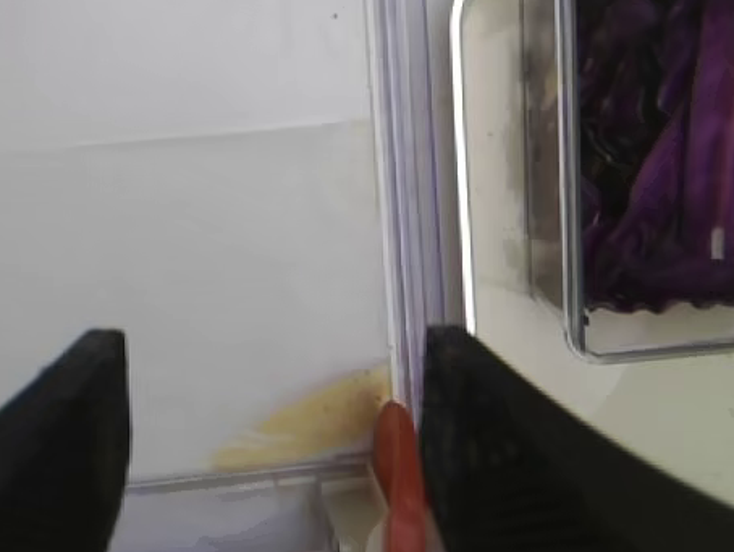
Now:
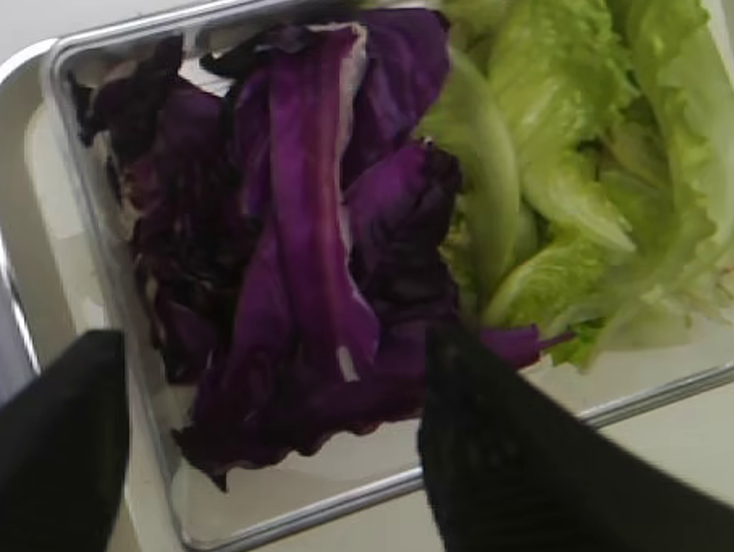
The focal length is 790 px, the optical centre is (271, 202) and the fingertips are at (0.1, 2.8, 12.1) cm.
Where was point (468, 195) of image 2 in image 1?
out of view
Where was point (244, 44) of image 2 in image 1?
out of view
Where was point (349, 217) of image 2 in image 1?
out of view
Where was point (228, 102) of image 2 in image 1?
[663, 12]
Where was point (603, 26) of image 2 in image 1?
out of view
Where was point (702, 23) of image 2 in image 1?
out of view
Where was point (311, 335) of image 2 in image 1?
[689, 216]
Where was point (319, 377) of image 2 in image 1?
[682, 253]
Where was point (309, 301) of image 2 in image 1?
[700, 186]
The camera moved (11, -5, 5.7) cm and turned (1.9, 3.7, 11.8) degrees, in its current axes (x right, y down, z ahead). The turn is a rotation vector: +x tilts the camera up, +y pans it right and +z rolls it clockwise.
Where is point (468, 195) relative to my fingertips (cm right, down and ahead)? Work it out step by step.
Match in image 1: out of view, so can't triangulate
Estimated depth ≈ 22.9 cm
Right of the camera = (x - centre x) * depth / focal length = (468 - 271) * 22.9 / 790 = 5.7 cm
Down from the camera = (y - centre y) * depth / focal length = (195 - 202) * 22.9 / 790 = -0.2 cm
Offset = (right, down, depth) - fingertips = (5.7, -0.2, 22.9) - (0.1, 2.8, 12.1) = (5.6, -3.0, 10.8) cm
Would the fingertips close on that exact spot? no
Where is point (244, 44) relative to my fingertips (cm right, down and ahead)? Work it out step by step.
Match in image 1: out of view, so can't triangulate
Estimated depth ≈ 22.6 cm
Right of the camera = (x - centre x) * depth / focal length = (244 - 271) * 22.6 / 790 = -0.8 cm
Down from the camera = (y - centre y) * depth / focal length = (44 - 202) * 22.6 / 790 = -4.5 cm
Offset = (right, down, depth) - fingertips = (-0.8, -4.5, 22.6) - (0.1, 2.8, 12.1) = (-0.9, -7.3, 10.5) cm
Would the fingertips close on that exact spot? no
